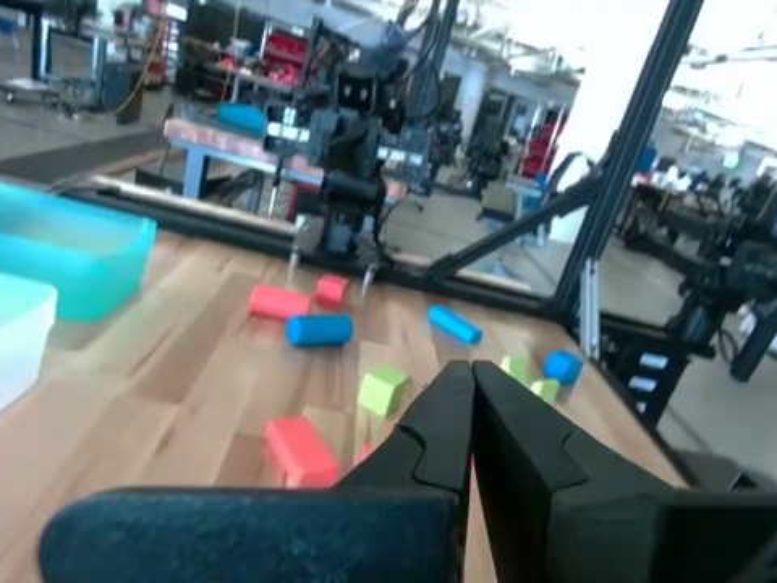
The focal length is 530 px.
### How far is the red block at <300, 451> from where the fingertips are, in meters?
Approximately 0.279 m.

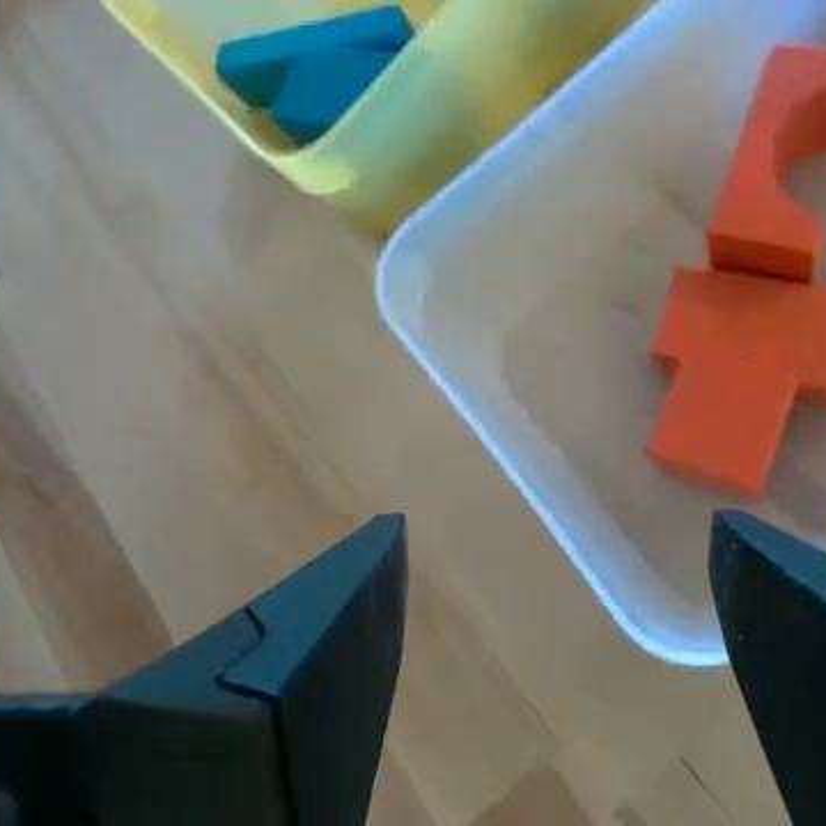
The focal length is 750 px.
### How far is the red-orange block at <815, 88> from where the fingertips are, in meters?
Approximately 0.163 m.

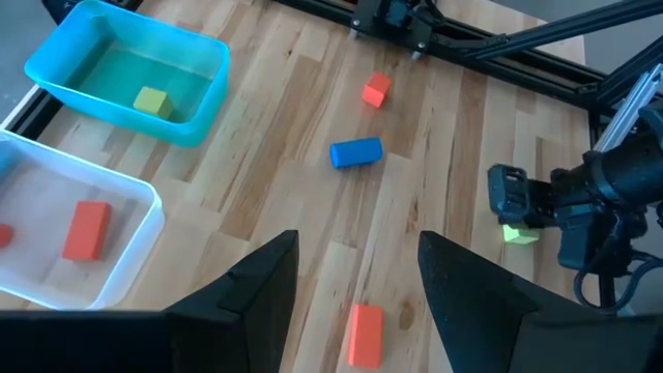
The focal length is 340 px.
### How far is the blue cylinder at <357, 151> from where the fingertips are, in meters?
Approximately 0.319 m.

